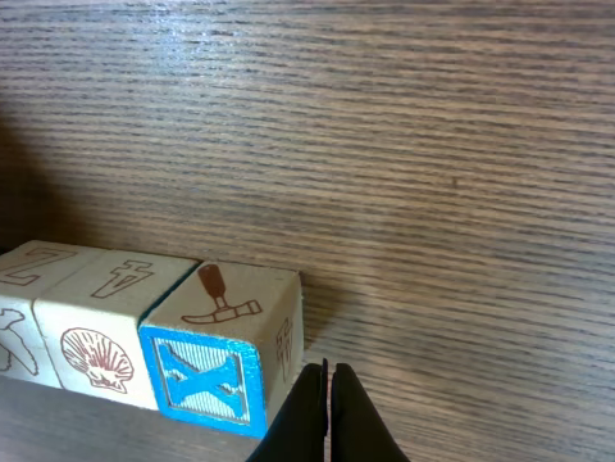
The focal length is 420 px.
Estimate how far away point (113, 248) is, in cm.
12.7
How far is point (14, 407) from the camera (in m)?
0.187
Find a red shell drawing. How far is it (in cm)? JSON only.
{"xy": [94, 353], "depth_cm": 10.2}
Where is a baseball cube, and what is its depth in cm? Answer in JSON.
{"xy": [91, 309], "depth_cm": 9.8}
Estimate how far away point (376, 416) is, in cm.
6.8
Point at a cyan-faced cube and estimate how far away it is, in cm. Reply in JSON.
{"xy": [222, 333], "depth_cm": 9.0}
